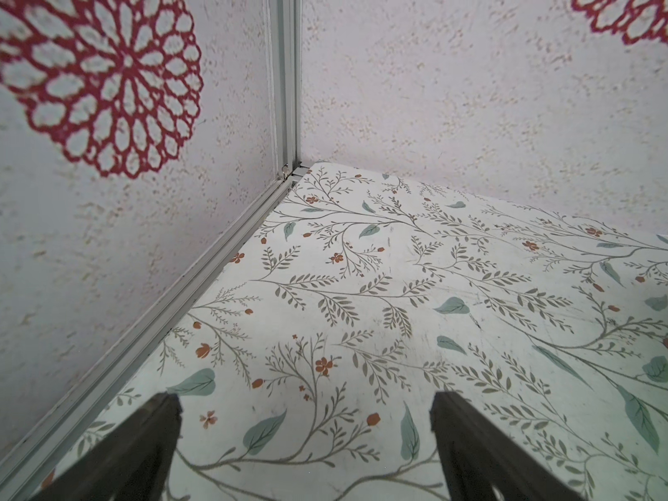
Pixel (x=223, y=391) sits 19.3 centimetres from the camera.
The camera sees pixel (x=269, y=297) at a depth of 25.1 centimetres.
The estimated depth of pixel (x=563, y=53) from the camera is 31.0 centimetres.
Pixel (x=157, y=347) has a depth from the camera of 21.0 centimetres.
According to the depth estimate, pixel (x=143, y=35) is 21.9 centimetres from the camera.
